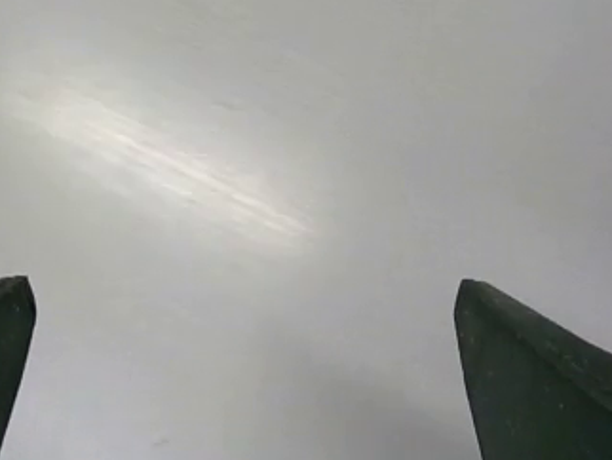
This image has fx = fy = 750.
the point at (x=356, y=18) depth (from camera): 37 centimeters.
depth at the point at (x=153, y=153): 38 centimeters.
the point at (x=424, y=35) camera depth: 37 centimeters.
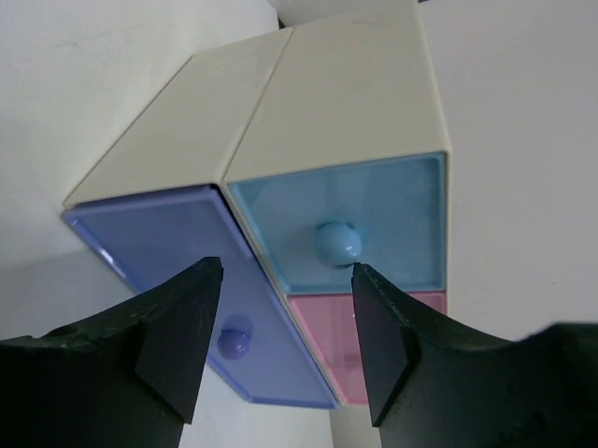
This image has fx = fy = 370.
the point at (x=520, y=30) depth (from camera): 44 centimeters.
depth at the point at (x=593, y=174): 44 centimeters.
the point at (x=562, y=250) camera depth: 46 centimeters.
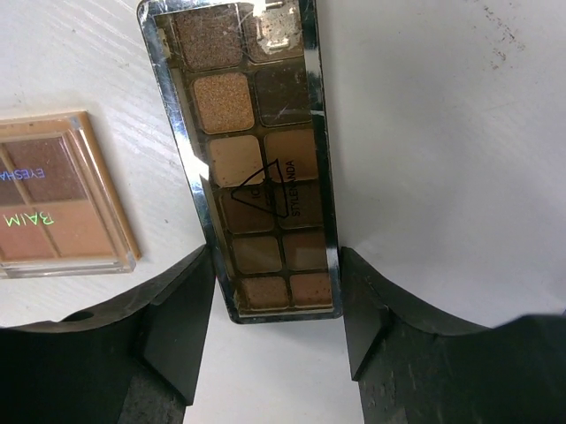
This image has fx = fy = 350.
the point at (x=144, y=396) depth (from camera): 8 centimeters.
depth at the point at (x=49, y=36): 11 centimeters.
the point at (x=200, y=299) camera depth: 12 centimeters.
